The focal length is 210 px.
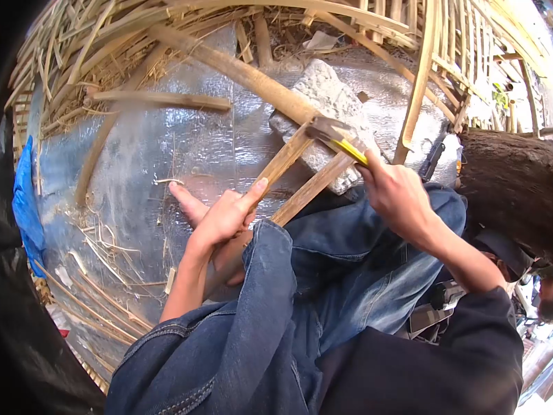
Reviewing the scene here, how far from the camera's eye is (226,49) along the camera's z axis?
0.370 metres

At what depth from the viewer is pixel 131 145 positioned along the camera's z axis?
40.1 cm

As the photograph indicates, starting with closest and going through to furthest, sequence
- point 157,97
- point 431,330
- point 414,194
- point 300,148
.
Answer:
1. point 414,194
2. point 300,148
3. point 157,97
4. point 431,330

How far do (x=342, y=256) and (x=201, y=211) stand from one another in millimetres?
263

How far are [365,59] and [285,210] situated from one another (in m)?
0.412

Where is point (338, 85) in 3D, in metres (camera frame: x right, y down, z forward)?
(0.099, -0.208, 0.306)

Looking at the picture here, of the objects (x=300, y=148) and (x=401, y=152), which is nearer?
(x=300, y=148)

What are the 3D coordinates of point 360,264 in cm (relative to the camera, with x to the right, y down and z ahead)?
(14.4, 10.1, 34.1)

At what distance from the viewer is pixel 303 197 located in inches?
12.96

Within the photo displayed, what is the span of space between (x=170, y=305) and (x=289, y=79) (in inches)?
18.59

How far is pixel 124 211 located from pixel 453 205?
2.345 feet

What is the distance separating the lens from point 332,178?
0.323 m

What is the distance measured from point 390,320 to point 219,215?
384mm

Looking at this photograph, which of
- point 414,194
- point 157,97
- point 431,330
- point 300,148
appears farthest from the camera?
point 431,330

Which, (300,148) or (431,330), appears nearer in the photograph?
(300,148)

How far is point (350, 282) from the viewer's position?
0.350m

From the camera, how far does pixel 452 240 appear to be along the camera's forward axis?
21.4 centimetres

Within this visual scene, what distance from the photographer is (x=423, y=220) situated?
0.732 feet

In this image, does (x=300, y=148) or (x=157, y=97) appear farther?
(x=157, y=97)

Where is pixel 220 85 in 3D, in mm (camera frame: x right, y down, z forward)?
(-125, -253, 382)

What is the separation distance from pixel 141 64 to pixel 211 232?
18.53 inches

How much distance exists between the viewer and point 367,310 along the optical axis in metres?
0.341

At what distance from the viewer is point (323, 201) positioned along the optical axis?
37.3cm
